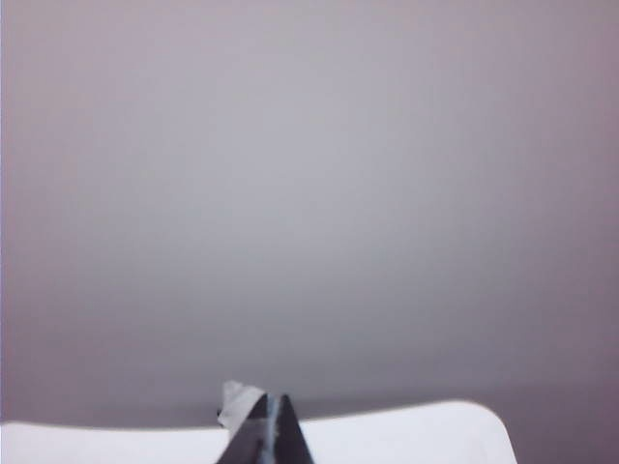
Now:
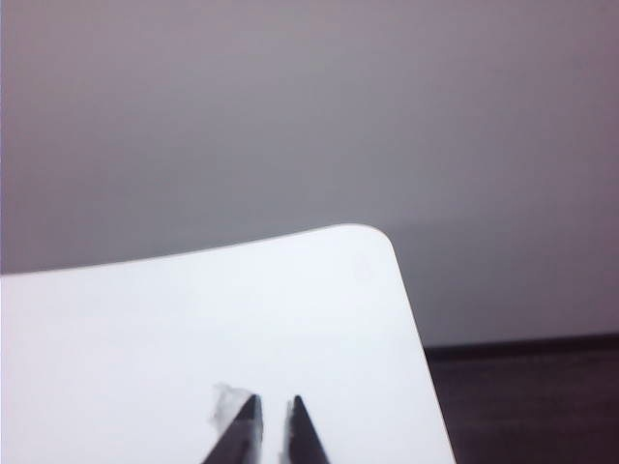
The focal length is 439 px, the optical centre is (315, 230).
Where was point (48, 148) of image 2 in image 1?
[192, 304]
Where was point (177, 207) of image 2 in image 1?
[291, 358]
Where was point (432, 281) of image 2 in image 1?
[556, 452]
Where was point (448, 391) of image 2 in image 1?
out of view
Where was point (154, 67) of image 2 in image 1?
[283, 241]
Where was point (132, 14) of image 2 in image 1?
[270, 204]
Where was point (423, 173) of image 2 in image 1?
[534, 335]
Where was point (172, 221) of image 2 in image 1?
[286, 371]
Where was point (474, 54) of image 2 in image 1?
[577, 227]
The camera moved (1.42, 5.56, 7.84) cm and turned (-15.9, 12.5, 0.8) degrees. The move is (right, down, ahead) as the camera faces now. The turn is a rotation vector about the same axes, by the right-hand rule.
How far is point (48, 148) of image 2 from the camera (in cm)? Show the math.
In image 1: (192, 304)
Lens distortion: small
Corrected for the turn = (192, 304) rotated by (15.9, -12.5, -0.8) degrees = (82, 184)
Disparity in y = 184 - 148 = 36 px
Pixels from centre = 184 - 230 = -46 px
Depth = (focal length · move down - pixels from centre · move ahead) / disparity = (439 · 5.56 - (-46) · 7.84) / 36 = (2440.84 - (-360.64)) / 36 = 2801.48 / 36 = 77.8 cm
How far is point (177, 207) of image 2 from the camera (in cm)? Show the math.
In image 1: (291, 358)
Lens distortion: small
Corrected for the turn = (291, 358) rotated by (15.9, -12.5, -0.8) degrees = (196, 235)
Disparity in y = 235 - 207 = 28 px
Pixels from centre = 235 - 230 = 5 px
Depth = (focal length · move down - pixels from centre · move ahead) / disparity = (439 · 5.56 - 5 · 7.84) / 28 = (2440.84 - 39.2) / 28 = 2401.64 / 28 = 85.8 cm
